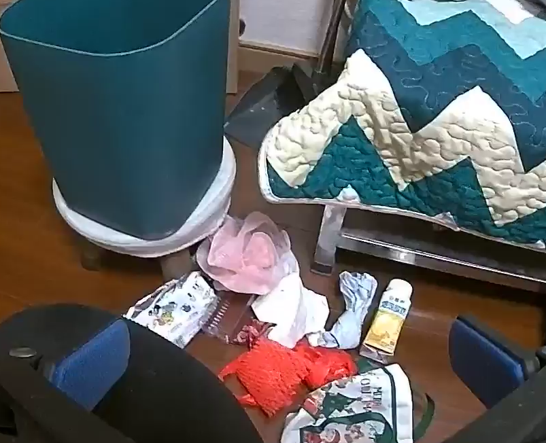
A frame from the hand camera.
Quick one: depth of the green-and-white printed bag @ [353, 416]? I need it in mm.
That's 617 mm.
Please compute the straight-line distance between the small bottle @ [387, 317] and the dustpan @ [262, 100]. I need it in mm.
Estimated: 551 mm.
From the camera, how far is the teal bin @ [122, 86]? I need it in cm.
44.2 cm.
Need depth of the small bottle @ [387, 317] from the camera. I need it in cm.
Its depth is about 71.1 cm.
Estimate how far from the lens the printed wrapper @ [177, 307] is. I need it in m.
Estimated at 0.713 m.
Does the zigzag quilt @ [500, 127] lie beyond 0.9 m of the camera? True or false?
false
